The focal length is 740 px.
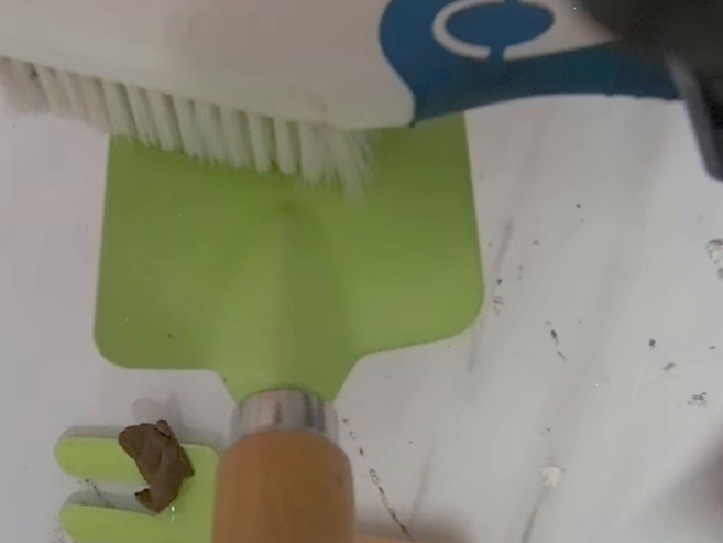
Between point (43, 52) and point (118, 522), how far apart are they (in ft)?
0.667

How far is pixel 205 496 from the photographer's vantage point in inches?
10.50

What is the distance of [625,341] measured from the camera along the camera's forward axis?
22.0cm

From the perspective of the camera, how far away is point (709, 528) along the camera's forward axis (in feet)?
0.699

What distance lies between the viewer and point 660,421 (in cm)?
21.7

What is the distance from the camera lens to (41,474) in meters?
0.306

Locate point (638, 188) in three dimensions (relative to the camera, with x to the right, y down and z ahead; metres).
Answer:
(0.075, -0.020, 0.218)

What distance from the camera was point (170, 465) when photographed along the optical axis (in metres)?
0.267

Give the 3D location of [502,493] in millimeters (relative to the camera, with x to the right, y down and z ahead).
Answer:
(43, 66, 233)

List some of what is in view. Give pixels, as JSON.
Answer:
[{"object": "brush", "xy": [187, 6]}, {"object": "green trowel", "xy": [289, 256]}]

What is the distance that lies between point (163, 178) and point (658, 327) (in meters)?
0.144

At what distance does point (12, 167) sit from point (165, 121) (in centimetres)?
20.0

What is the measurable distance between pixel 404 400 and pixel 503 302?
0.144ft

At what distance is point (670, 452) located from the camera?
0.216m

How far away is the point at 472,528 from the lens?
23.7cm
